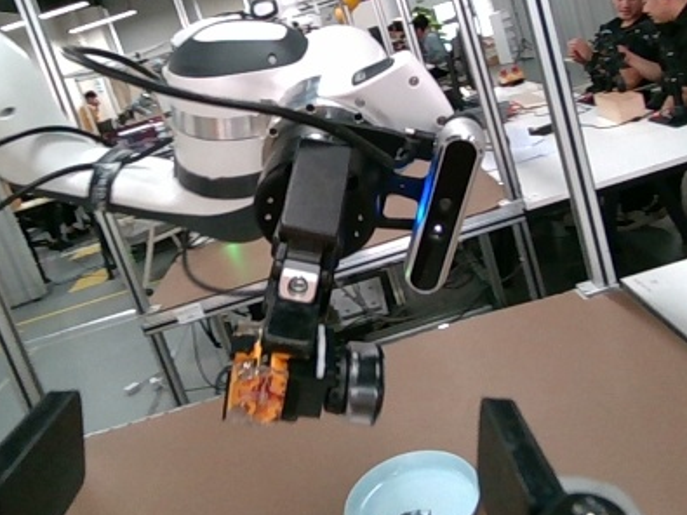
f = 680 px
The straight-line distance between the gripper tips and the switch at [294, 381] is 11.0 in.
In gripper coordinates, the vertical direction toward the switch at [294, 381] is down.
